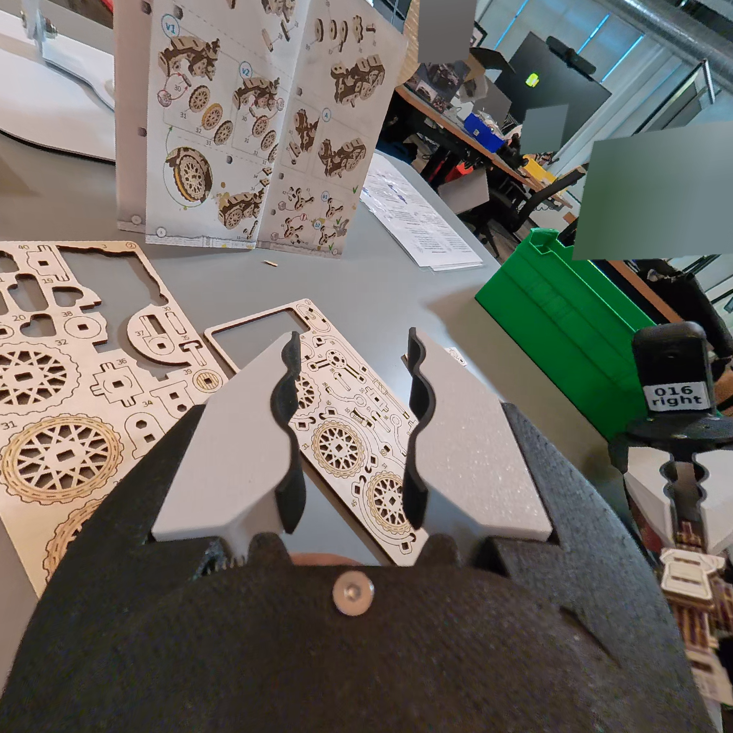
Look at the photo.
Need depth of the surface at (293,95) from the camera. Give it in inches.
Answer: 8.4in
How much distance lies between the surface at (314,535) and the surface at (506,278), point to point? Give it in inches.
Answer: 14.9in
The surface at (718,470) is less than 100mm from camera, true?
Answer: No
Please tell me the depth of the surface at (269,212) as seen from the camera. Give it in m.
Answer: 0.248m
